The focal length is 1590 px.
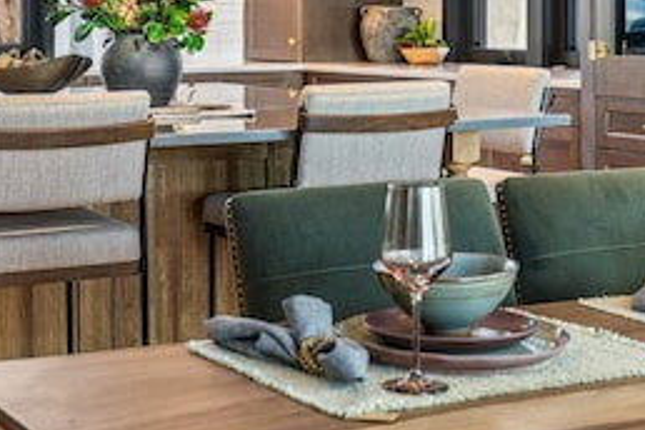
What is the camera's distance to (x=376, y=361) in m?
1.73

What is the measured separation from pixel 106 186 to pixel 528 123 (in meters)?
1.34

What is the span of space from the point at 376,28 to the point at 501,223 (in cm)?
512

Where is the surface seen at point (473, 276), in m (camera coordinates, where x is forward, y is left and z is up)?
(1.83, -0.17, -0.07)

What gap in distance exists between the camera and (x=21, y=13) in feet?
25.2

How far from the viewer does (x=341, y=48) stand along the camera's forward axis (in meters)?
7.59

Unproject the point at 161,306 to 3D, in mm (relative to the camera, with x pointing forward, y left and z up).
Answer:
(4312, 437, -247)

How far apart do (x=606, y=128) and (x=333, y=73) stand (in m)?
2.01

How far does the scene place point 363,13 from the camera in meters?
7.57

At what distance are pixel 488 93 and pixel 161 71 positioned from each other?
3.68 ft

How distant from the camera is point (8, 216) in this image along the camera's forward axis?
3722 millimetres

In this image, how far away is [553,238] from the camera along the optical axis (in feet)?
7.67

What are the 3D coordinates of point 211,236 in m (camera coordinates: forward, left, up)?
(4.23, 0.30, -0.06)

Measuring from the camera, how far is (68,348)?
13.3 ft

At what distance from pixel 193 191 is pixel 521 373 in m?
2.68

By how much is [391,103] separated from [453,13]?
3732 millimetres

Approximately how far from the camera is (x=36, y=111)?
11.2 ft

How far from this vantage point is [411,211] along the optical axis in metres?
1.61
